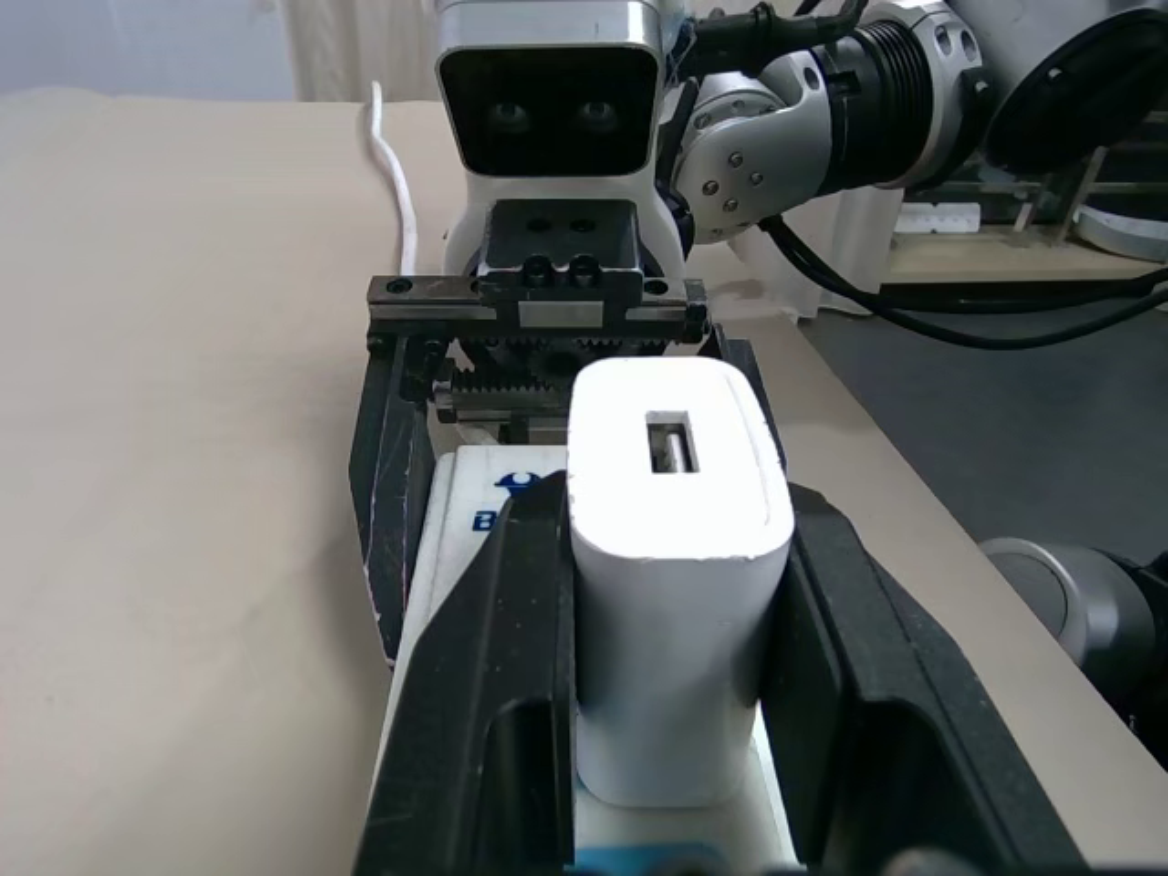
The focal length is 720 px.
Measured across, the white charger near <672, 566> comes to 0.8 inches.
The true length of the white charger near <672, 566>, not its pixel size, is 2.2 inches.
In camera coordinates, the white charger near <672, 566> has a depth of 2.7 inches.
